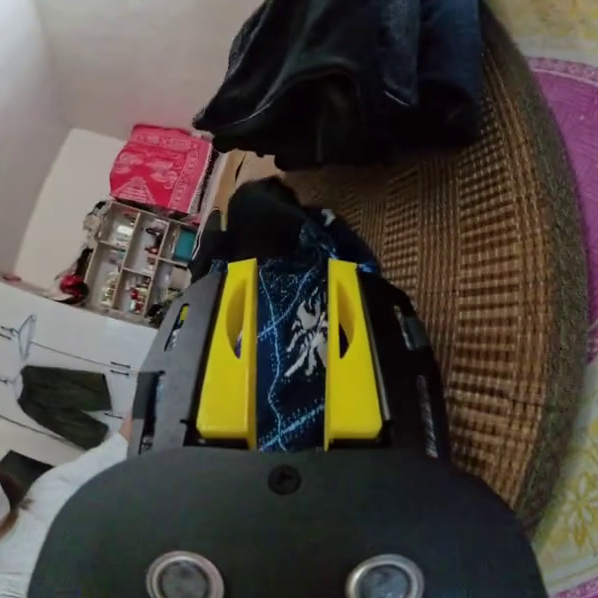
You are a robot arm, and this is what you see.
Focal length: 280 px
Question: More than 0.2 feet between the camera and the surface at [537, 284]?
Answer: yes

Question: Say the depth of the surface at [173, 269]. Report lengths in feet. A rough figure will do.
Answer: 10 feet

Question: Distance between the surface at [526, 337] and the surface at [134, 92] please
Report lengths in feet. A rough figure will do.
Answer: 12 feet

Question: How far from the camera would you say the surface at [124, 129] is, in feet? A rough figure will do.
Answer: 9 feet

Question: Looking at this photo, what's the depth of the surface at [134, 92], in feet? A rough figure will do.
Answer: 7 feet

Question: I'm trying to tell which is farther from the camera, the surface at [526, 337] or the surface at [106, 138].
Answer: the surface at [106, 138]

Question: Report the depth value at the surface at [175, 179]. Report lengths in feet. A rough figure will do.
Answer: 9 feet

